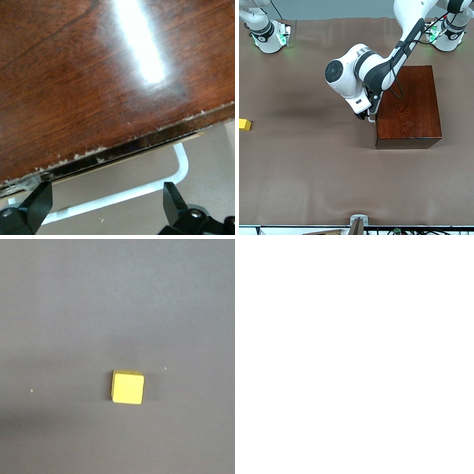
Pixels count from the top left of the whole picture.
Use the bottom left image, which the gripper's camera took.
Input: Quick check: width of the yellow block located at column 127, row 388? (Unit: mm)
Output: Looks like 54 mm.
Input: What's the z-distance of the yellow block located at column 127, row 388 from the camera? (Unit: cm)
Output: The camera is 60.1 cm from the yellow block located at column 127, row 388.
